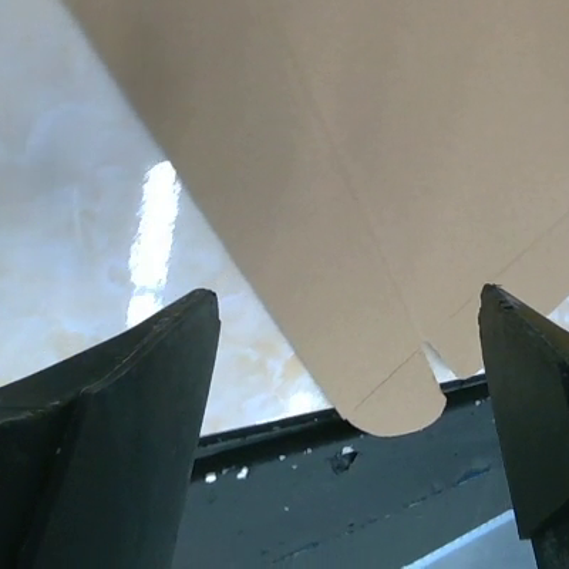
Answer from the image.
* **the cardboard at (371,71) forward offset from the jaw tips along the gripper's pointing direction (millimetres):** 120
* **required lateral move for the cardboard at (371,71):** right
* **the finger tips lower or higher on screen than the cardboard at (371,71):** lower
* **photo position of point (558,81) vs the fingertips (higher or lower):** higher
